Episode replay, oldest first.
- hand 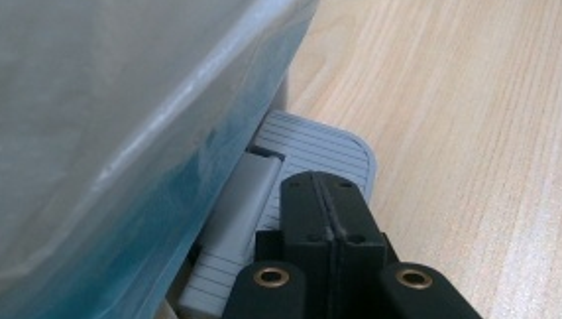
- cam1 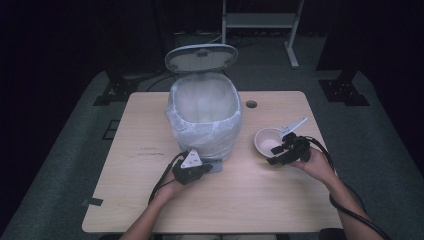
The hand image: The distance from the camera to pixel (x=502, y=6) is 19.8 centimetres.
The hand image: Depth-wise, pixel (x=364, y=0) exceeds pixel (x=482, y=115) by 5.4 centimetres.
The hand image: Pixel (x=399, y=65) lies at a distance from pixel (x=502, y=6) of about 6.5 centimetres.
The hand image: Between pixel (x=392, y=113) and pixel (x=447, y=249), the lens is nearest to pixel (x=447, y=249).
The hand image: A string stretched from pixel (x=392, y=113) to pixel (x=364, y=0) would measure 7.8 centimetres.
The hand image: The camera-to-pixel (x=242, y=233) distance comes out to 10.1 centimetres.
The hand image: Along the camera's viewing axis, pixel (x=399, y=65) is 17.6 centimetres out.
